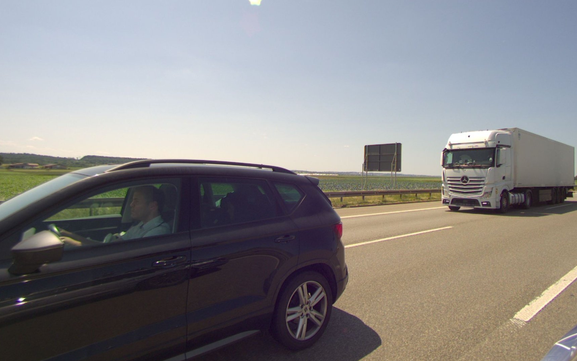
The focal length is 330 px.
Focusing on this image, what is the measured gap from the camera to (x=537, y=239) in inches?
324

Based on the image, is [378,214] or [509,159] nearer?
[378,214]

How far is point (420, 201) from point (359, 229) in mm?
13339

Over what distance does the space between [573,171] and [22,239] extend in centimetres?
3072

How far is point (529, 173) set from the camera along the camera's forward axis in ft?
55.9

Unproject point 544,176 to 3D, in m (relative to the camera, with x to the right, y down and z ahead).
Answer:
(14.68, -0.19, 18.82)

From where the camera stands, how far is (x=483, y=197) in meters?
15.0

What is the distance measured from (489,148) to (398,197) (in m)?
6.77

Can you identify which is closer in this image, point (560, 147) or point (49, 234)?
point (49, 234)

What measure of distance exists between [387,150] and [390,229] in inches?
641

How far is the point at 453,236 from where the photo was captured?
8.54 meters

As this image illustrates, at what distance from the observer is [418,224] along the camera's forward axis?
34.8ft

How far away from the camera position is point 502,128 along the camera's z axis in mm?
16684

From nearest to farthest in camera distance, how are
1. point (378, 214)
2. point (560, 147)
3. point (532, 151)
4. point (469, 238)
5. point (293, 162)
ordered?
point (293, 162), point (469, 238), point (378, 214), point (532, 151), point (560, 147)

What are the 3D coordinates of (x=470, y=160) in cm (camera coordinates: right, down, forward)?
(928, -100, 1682)

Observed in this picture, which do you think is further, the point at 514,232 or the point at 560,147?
the point at 560,147

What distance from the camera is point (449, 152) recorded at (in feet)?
53.9

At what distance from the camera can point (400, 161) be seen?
23.9 m

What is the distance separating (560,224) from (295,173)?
469 inches

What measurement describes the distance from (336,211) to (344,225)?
177 inches

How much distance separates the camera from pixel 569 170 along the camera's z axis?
22819 millimetres

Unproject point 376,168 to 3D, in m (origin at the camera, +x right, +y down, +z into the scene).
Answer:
(6.79, -0.91, 25.66)

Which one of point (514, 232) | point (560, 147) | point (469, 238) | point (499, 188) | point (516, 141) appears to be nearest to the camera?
point (469, 238)
